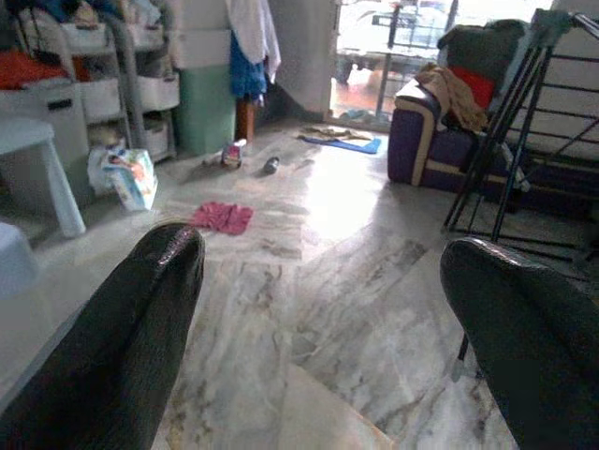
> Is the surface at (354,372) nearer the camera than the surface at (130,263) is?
nope
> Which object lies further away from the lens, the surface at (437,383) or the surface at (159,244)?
the surface at (437,383)
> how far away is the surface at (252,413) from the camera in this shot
37.3in
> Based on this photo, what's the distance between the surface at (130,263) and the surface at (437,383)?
45.6in
